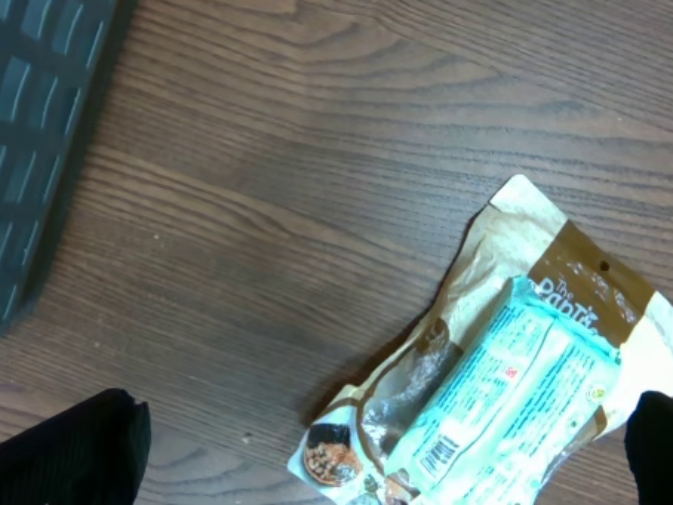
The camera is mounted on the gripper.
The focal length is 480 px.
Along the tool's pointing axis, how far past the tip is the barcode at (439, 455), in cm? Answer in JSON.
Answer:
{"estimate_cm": 11.0}
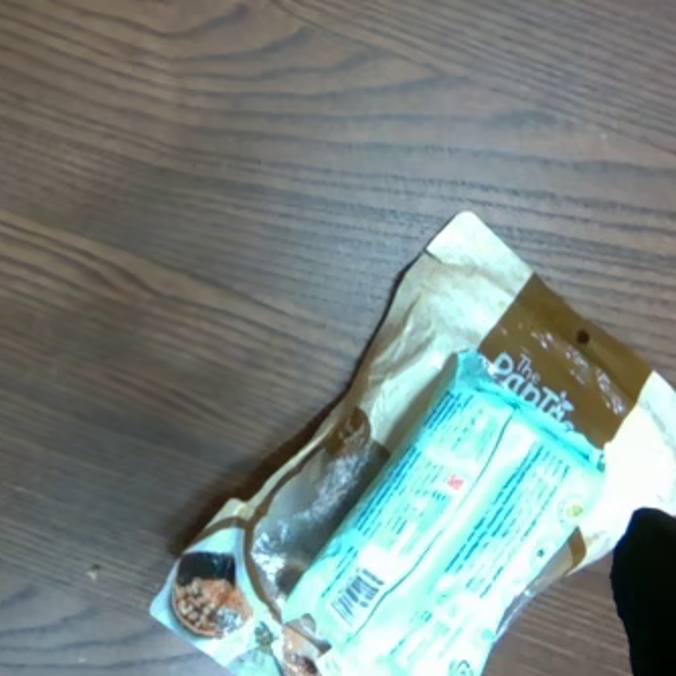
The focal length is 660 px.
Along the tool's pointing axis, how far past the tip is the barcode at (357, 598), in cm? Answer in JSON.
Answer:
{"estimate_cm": 11.0}
